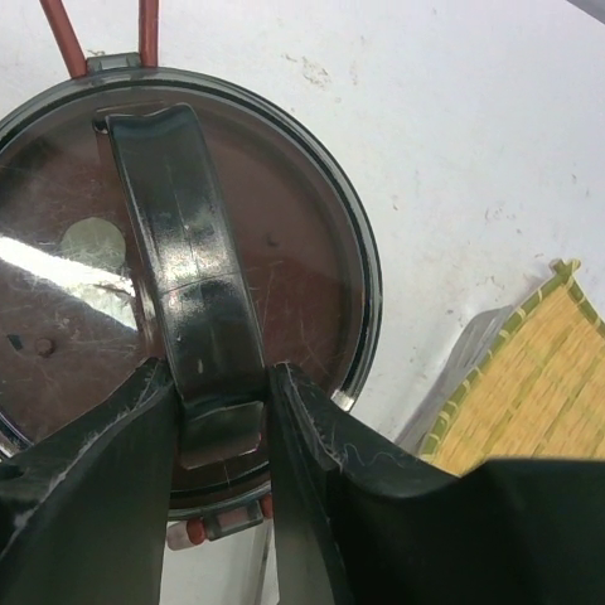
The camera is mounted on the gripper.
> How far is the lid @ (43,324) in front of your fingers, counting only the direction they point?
18mm.
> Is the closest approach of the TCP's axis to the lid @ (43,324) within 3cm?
No.
